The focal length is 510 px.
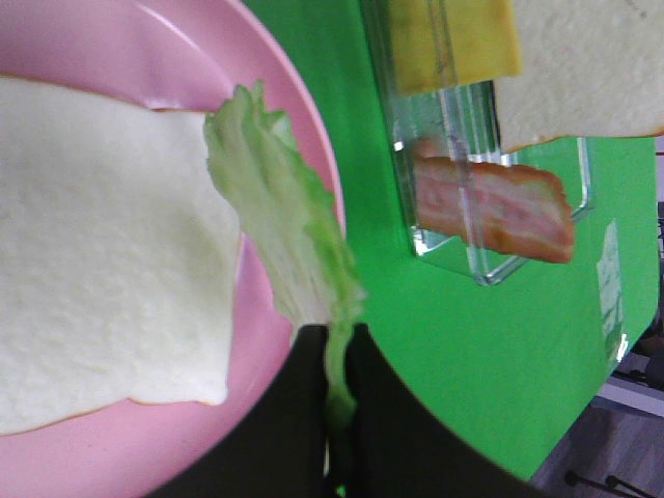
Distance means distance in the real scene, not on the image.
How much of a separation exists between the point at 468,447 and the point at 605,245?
479 millimetres

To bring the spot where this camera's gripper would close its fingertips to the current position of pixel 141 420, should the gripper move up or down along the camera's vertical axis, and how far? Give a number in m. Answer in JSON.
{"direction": "down", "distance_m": 0.037}

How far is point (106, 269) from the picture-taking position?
160mm

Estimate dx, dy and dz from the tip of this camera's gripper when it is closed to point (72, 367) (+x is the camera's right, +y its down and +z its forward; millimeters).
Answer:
(-78, 11, 36)

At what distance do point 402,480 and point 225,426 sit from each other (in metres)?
0.16

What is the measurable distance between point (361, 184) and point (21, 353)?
16.9 centimetres

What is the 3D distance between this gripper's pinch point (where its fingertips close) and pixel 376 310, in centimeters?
16.5

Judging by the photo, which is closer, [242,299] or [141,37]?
[141,37]

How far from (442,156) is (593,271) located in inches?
11.85

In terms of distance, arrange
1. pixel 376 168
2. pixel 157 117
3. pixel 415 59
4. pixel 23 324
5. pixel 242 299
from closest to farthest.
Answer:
pixel 23 324
pixel 157 117
pixel 242 299
pixel 415 59
pixel 376 168

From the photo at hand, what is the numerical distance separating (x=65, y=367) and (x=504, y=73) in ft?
0.63

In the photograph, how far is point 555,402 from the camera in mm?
442

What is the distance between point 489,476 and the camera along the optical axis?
2.46 inches

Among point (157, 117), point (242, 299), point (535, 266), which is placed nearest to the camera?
point (157, 117)

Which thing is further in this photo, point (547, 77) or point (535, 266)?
point (535, 266)

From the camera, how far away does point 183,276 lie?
177 millimetres

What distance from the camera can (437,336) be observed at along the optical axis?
32.2 centimetres

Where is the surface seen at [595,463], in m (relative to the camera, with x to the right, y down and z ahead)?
(1.268, 1.134, 2.471)

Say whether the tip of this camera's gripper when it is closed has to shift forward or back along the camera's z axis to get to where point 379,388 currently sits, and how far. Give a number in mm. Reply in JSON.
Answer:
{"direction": "back", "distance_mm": 33}

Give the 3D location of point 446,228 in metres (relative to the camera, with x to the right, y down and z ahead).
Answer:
(0.061, 0.001, 0.268)

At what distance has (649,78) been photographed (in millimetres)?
276

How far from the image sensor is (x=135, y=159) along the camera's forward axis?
16.4 centimetres

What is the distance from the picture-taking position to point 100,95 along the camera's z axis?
16.0cm

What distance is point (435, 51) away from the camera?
23.2 centimetres

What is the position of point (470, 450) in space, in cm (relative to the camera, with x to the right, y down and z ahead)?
(1.9, 3.1, 7.0)

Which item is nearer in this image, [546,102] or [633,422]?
[546,102]

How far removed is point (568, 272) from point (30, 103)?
0.42 m
